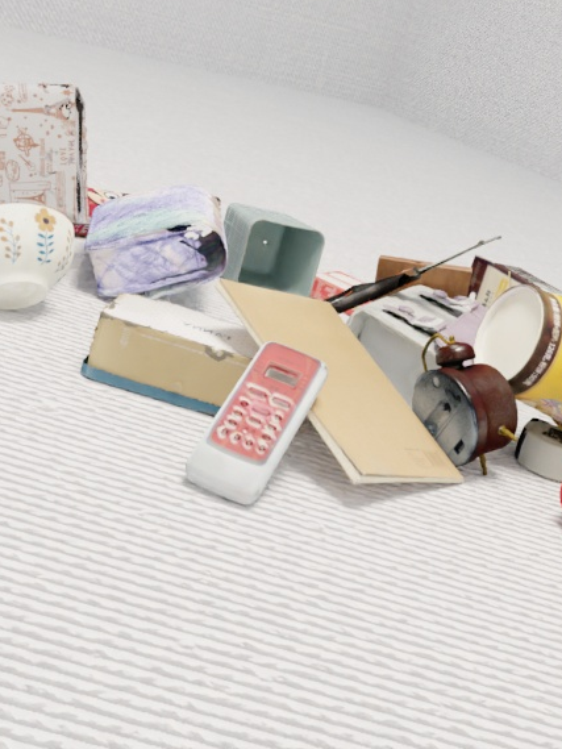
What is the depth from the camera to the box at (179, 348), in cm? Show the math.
Opposite edges: (94, 329), (243, 373)
True size across the line of sight ≈ 12.6 cm
Size in pixels = sqrt((243 - 94)^2 + (373 - 329)^2) = 155 px
Focal length ≈ 1210 px
Depth = focal length * true size / size in pixels = 1210 * 12.6 / 155 = 98.4 cm
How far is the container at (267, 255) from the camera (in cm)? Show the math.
Opposite edges: (223, 228), (322, 251)
True size across the line of sight ≈ 11.4 cm
Size in pixels = sqrt((322 - 223)^2 + (251 - 228)^2) = 102 px
Depth = focal length * true size / size in pixels = 1210 * 11.4 / 102 = 135.2 cm
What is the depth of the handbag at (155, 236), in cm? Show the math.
Opposite edges: (85, 242), (225, 242)
True size across the line of sight ≈ 14.1 cm
Size in pixels = 225 - 85 = 140 px
Depth = focal length * true size / size in pixels = 1210 * 14.1 / 140 = 121.9 cm
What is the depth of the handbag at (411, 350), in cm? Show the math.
Opposite edges: (471, 297), (394, 387)
True size across the line of sight ≈ 11.4 cm
Size in pixels = sqrt((471 - 394)^2 + (387 - 297)^2) = 118 px
Depth = focal length * true size / size in pixels = 1210 * 11.4 / 118 = 116.9 cm
